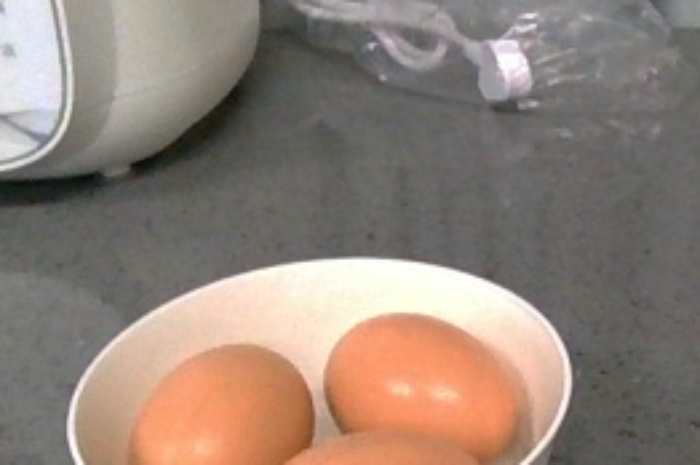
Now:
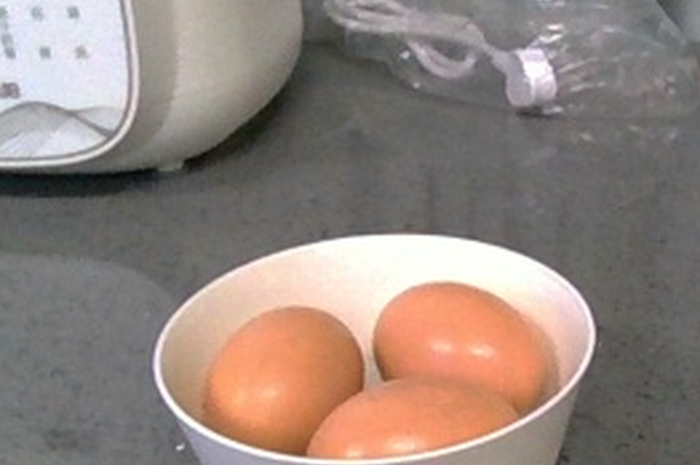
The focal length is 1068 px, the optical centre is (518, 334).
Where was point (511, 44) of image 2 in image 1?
[484, 33]
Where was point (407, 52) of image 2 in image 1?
[373, 41]
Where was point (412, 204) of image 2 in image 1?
[377, 210]
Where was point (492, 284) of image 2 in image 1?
[458, 316]
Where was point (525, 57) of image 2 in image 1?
[498, 48]
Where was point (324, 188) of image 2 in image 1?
[281, 194]
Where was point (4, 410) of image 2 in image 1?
out of view
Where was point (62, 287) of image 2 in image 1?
out of view
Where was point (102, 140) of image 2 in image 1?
[36, 145]
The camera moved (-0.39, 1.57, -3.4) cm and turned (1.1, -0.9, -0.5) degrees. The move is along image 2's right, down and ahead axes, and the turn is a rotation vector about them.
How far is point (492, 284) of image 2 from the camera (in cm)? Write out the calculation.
In image 1: (458, 316)
Lens distortion: small
Corrected for the turn = (458, 316) rotated by (-1.1, 0.9, 0.5) degrees = (475, 336)
Parallax in y = 336 - 284 = 52 px
Pixels from centre = 336 - 334 = 2 px
Depth = (focal length * move down - pixels from centre * move ahead) / parallax = (1068 * 1.57 - 2 * (-3.4)) / 52 = (1676.76 - (-6.8)) / 52 = 1683.56 / 52 = 32.4 cm
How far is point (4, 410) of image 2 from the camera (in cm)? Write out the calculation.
In image 1: out of view, so can't triangulate
Depth ~ 34.3 cm
